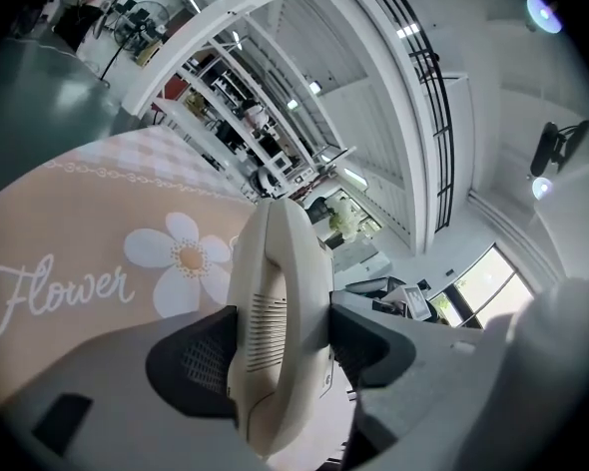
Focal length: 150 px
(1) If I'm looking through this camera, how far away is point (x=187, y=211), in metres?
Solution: 0.23 m.
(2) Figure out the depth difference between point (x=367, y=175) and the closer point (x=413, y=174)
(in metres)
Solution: 1.76 m.
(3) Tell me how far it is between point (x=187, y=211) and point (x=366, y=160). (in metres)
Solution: 3.98 m.
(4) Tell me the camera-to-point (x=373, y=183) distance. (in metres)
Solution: 3.54 m.
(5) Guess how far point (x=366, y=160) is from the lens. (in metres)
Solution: 3.22 m.
